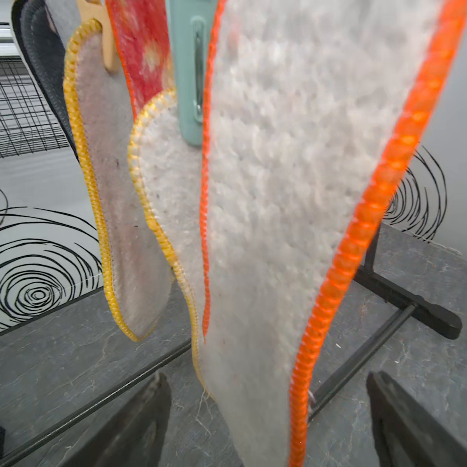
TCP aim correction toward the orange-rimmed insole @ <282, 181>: 4 millimeters right, 69 millimeters up
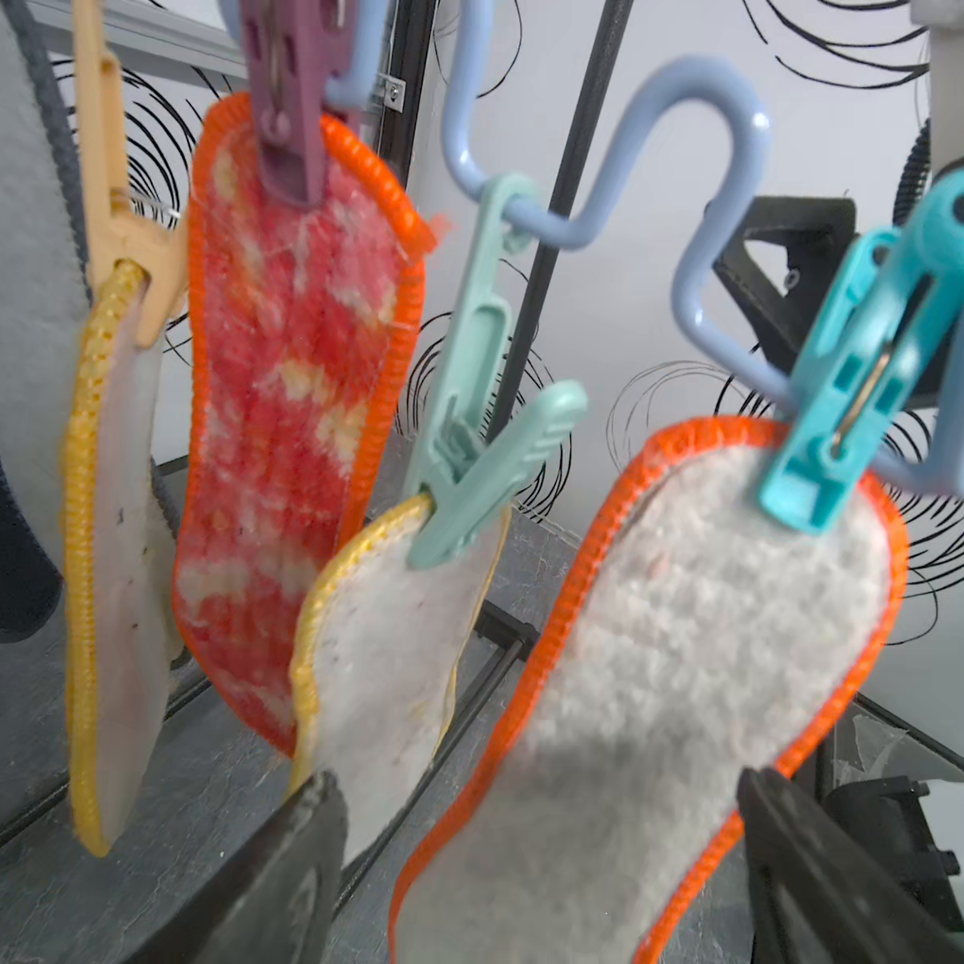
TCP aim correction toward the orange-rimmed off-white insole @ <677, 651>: 26 millimeters right, 16 millimeters up
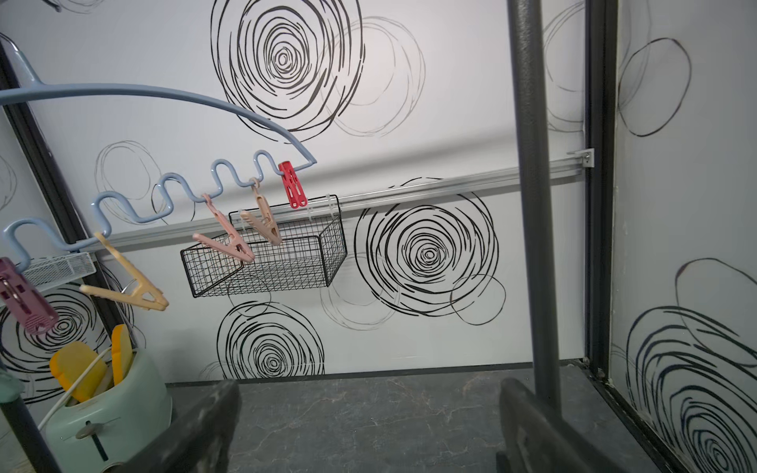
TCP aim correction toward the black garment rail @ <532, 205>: 97 millimeters right, 32 millimeters up
